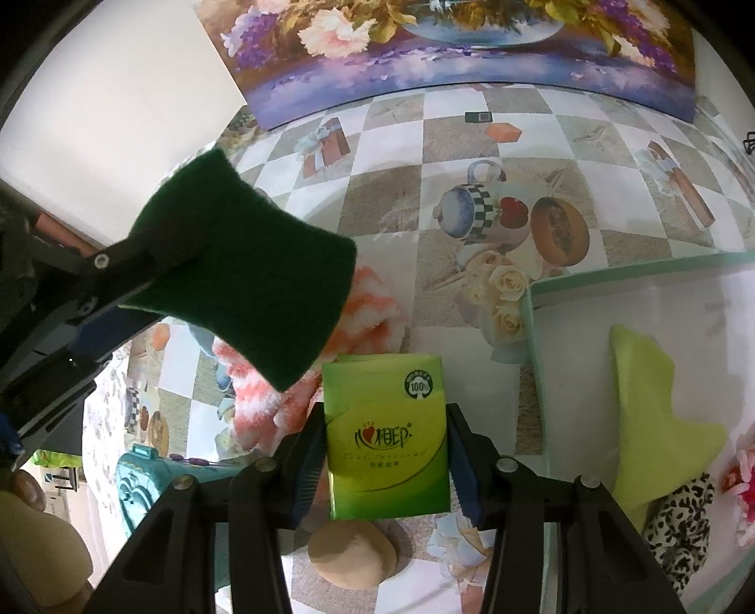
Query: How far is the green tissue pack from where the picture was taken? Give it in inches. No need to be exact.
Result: 4
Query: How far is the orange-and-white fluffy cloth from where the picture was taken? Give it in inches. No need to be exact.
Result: 5
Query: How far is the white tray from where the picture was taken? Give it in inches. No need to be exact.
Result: 5
